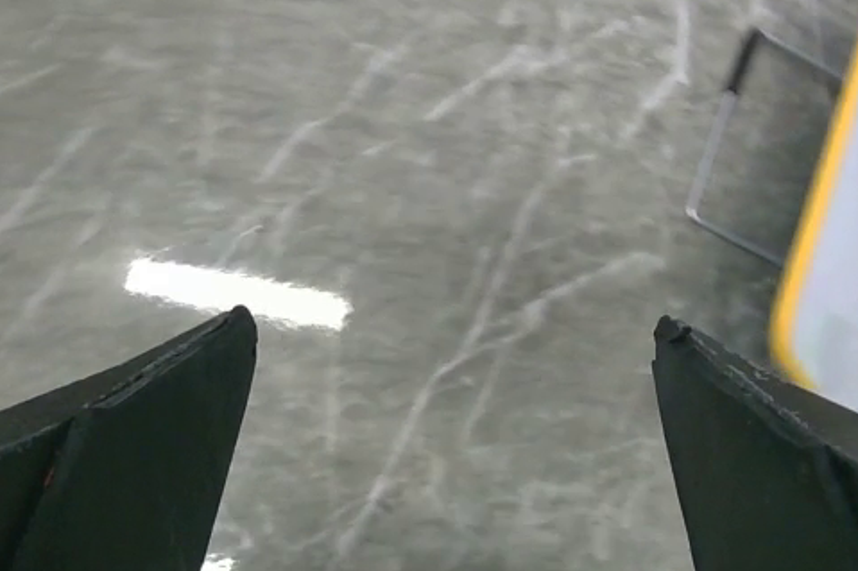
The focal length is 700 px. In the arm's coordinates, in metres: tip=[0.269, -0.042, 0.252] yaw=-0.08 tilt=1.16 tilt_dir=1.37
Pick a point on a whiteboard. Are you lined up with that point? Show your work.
Whiteboard: at (848, 290)
Spot straight below the gripper: (355, 394)
Offset right in the image ≈ 0.206 m
Offset up in the image ≈ 0.044 m
Image right, in the arm's axes = (cos(yaw), sin(yaw)) = (cos(-0.08), sin(-0.08)) = (0.997, -0.080)
Image up, in the arm's axes = (-sin(yaw), cos(yaw)) = (0.080, 0.997)
Move = offset right × image right + offset up × image up = 0.206 × (0.997, -0.080) + 0.044 × (0.080, 0.997) = (0.209, 0.027) m
New position = tip + move = (0.269, -0.042) + (0.209, 0.027) = (0.478, -0.015) m
Distance to move = √(0.209² + 0.027²) = 0.211 m
Lined up (within 0.02 m)? 0.211 ≥ 0.02, so no
